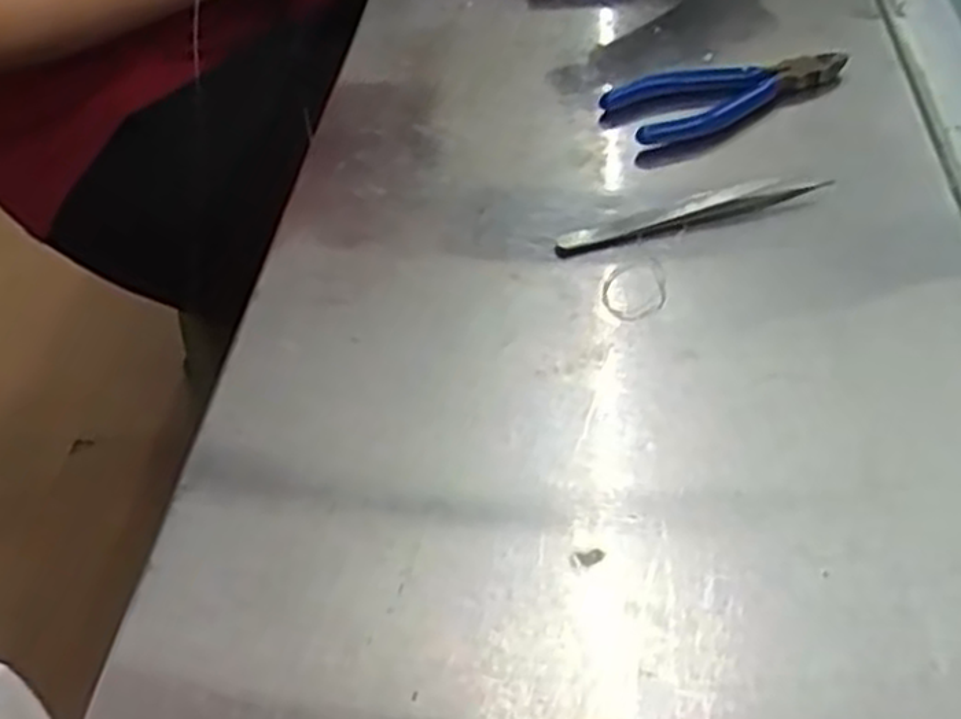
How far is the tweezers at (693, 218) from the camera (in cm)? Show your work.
Edges: (556, 253), (830, 180)
Actual size parallel to the image plane ~ 12.6 cm
Size in the image = sqrt((830 - 556)**2 + (253 - 180)**2) = 284 px
Focal length ~ 1020 px
Depth = focal length * actual size / size in the image = 1020 * 12.6 / 284 = 45.3 cm
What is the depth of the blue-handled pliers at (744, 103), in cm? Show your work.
Edges: (602, 112), (847, 63)
Actual size parallel to the image plane ~ 12.8 cm
Size in the image = sqrt((847 - 602)**2 + (112 - 63)**2) = 250 px
Depth = focal length * actual size / size in the image = 1020 * 12.8 / 250 = 52.2 cm
